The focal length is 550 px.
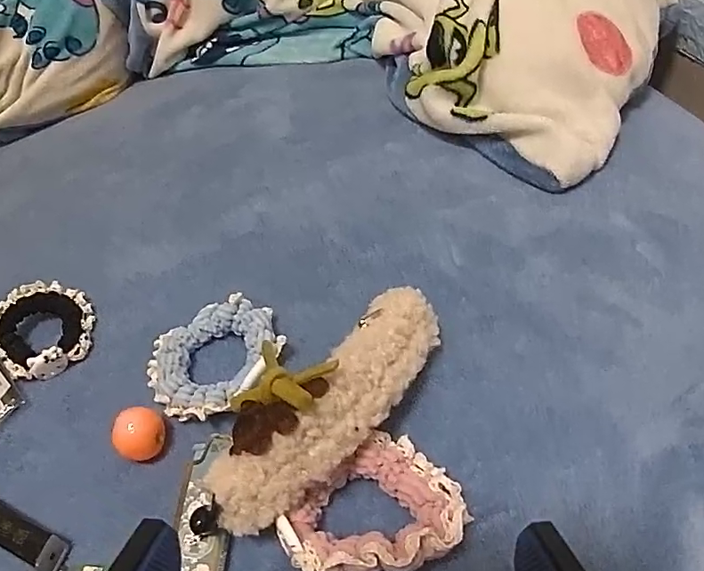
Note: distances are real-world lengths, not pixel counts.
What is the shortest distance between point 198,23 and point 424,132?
0.368 m

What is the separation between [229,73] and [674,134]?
435mm

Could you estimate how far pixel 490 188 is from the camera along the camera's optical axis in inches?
12.66

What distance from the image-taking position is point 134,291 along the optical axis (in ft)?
1.009

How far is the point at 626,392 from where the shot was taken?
0.205 metres

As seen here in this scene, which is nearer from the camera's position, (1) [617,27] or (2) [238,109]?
(1) [617,27]

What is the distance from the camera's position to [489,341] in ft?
0.776

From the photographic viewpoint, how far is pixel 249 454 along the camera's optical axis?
173 mm

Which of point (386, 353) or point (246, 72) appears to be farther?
point (246, 72)

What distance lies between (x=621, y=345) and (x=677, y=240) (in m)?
0.092

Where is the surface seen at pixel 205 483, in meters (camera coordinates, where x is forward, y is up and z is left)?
(0.175, -0.067, 0.051)

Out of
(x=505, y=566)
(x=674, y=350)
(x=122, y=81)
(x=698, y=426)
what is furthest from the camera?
(x=122, y=81)

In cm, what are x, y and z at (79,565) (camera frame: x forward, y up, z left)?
(18.4, -11.2, 11.4)

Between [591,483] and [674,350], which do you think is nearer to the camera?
[591,483]

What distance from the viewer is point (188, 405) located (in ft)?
0.736

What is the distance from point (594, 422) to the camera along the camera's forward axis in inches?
7.80

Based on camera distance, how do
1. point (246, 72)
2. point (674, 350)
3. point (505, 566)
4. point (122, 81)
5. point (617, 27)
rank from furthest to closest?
point (122, 81)
point (246, 72)
point (617, 27)
point (674, 350)
point (505, 566)

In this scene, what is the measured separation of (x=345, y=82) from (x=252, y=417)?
37.5 cm

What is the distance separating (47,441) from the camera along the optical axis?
23.6cm

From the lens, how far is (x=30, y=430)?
24.3 centimetres

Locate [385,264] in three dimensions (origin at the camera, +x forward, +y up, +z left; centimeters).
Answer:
(28.4, 1.1, -1.7)

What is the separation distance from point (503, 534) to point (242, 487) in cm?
9.3
